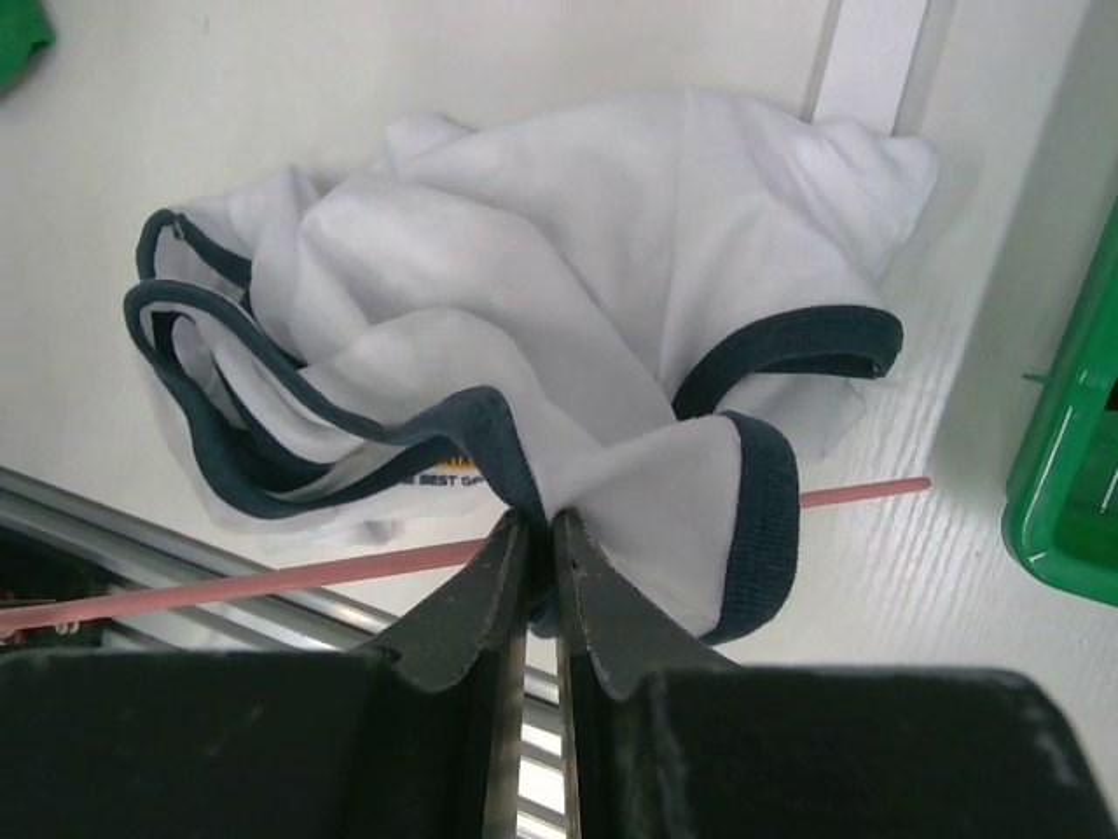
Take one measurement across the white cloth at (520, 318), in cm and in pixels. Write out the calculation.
True size: about 32.5 cm
Edge pixels: (146, 232), (857, 397)
Apparent size = sqrt((857 - 146)^2 + (397 - 232)^2) = 730 px
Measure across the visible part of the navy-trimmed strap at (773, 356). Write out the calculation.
True size: about 7.5 cm
Edge pixels: (687, 376), (902, 328)
Apparent size = sqrt((902 - 687)^2 + (376 - 328)^2) = 220 px
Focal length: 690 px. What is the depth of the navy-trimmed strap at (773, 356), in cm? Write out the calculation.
Depth = focal length * true size / apparent size = 690 * 7.5 / 220 = 23.5 cm
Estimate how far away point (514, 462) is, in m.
0.143
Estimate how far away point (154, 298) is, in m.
0.243
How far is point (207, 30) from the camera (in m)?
0.351
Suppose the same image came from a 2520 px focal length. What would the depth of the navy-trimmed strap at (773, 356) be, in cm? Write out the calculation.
Depth = focal length * true size / apparent size = 2520 * 7.5 / 220 = 85.9 cm
